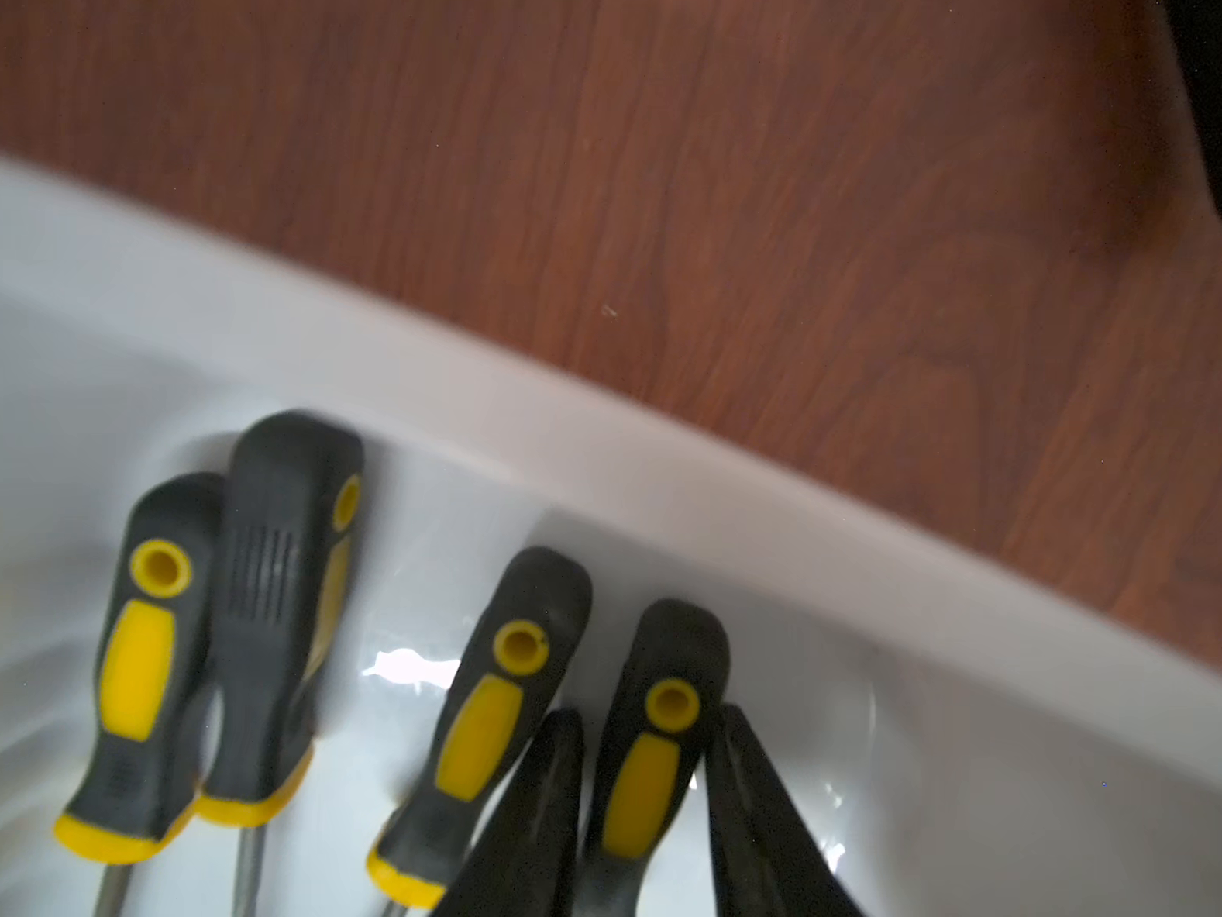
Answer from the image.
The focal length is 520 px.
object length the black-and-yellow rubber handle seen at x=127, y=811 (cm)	6.0
